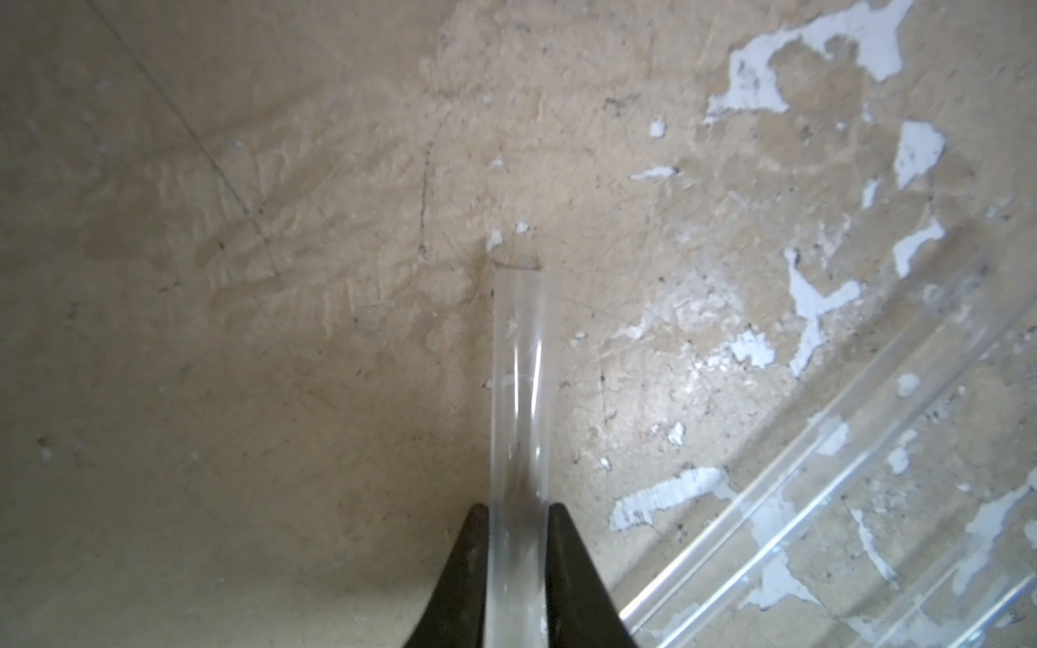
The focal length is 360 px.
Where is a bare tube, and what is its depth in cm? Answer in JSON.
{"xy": [524, 387], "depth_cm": 9.2}
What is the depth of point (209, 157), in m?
0.078
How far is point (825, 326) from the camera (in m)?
0.099
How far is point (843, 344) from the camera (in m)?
0.100
